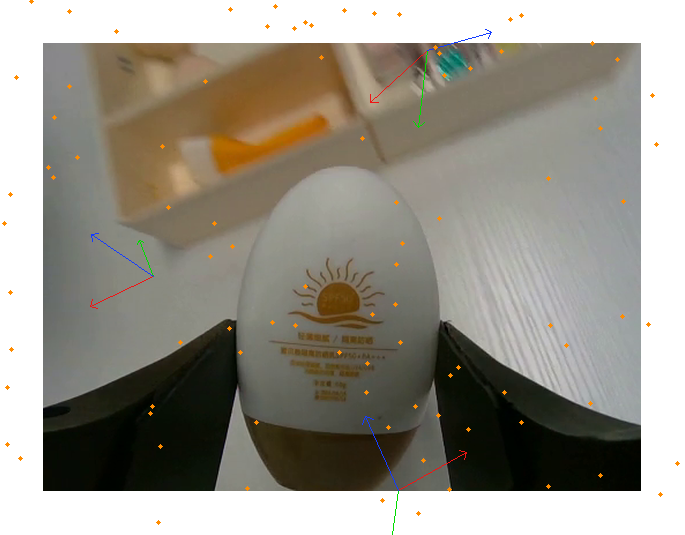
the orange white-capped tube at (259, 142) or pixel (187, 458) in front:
Pixel (187, 458)
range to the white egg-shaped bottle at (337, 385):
12.0cm
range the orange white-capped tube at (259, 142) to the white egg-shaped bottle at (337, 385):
23.9cm
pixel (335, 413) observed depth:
12.0cm
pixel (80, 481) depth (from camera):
6.1cm
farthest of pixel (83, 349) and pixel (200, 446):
Pixel (83, 349)
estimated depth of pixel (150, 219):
29.7cm
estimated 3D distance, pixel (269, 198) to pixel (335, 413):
22.4cm
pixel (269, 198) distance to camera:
32.1cm
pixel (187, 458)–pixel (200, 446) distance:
0.7cm
